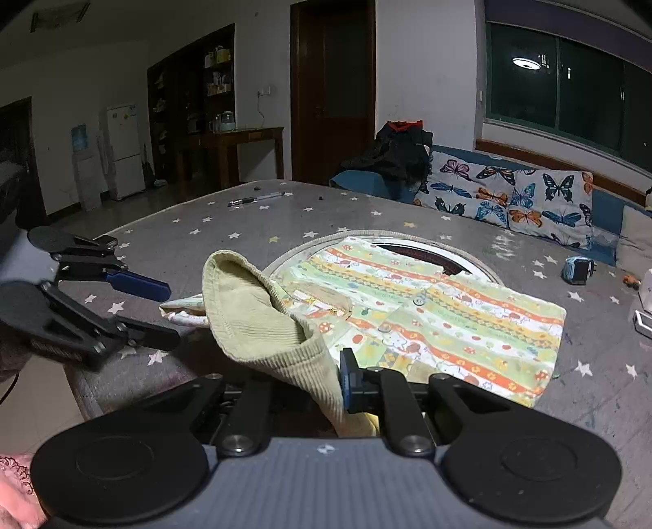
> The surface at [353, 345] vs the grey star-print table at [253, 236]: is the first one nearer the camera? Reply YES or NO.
YES
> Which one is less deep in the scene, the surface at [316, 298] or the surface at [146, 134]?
surface at [316, 298]
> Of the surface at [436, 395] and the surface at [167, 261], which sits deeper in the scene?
surface at [167, 261]
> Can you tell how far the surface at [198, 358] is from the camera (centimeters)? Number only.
25.5
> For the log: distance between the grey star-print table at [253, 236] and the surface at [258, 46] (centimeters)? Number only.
300.9
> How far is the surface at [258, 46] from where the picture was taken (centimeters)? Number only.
233.7
